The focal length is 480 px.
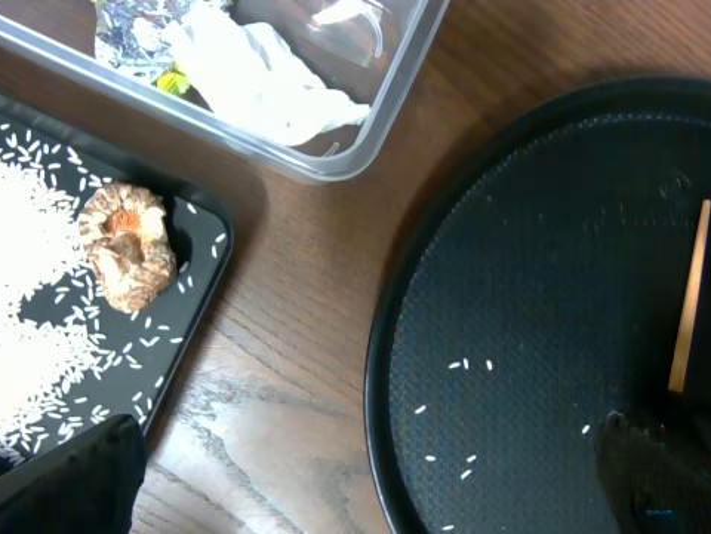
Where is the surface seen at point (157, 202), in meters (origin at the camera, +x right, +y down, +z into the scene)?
(-0.102, -0.033, 0.252)

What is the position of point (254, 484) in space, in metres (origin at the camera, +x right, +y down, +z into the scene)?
(-0.057, 0.122, 0.270)

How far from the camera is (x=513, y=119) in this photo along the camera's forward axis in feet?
0.935

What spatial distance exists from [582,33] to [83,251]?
31.6 cm

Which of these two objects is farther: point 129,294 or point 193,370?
point 193,370

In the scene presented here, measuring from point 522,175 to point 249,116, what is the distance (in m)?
0.158

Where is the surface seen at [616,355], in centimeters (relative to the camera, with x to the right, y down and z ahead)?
(15.9, 5.4, 28.5)

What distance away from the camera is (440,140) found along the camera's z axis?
28.1 centimetres

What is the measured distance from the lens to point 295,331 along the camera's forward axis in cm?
27.2

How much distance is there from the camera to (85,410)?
0.850 ft

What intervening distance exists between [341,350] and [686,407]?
212 mm

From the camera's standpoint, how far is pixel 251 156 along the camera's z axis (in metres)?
0.270

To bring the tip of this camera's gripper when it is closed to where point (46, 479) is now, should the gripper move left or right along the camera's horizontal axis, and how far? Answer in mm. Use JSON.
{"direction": "left", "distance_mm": 46}

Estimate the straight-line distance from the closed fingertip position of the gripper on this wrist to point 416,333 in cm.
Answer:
18.2

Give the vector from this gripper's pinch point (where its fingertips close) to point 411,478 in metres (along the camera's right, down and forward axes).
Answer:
(0.029, 0.088, 0.179)

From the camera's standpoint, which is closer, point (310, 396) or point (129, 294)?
point (129, 294)

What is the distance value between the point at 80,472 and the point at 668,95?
33.9cm

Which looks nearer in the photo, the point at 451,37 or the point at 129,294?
the point at 129,294

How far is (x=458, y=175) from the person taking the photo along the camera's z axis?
0.273 metres

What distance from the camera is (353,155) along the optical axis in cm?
27.3

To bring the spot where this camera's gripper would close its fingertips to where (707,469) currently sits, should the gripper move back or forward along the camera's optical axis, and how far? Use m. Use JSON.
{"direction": "back", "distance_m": 0.029}

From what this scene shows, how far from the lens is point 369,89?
27.2 cm

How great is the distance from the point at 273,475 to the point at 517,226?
200mm

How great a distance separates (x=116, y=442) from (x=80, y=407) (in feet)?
0.673

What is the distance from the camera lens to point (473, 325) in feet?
0.910
